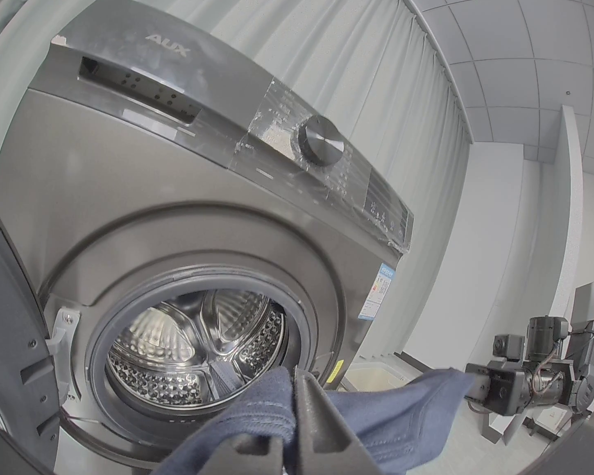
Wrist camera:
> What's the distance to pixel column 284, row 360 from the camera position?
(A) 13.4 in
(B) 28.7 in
(A) 13.4 in
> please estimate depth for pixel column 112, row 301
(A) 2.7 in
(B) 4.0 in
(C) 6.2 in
(C) 6.2 in
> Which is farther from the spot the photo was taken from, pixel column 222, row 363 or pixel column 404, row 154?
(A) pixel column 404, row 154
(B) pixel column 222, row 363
(A) pixel column 404, row 154
